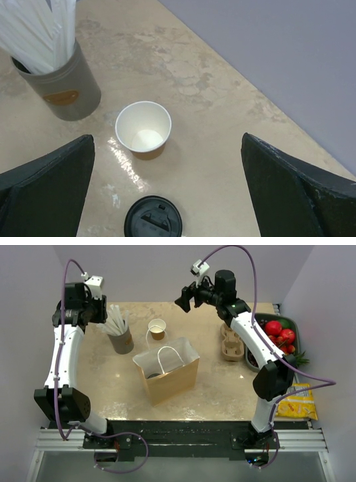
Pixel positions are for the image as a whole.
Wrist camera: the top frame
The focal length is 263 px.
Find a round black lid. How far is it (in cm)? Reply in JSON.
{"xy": [153, 226], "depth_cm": 41.9}
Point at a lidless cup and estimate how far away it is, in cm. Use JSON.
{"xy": [143, 129], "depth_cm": 49.4}
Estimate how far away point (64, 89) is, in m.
0.43
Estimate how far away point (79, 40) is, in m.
0.62
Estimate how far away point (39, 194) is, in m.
0.09
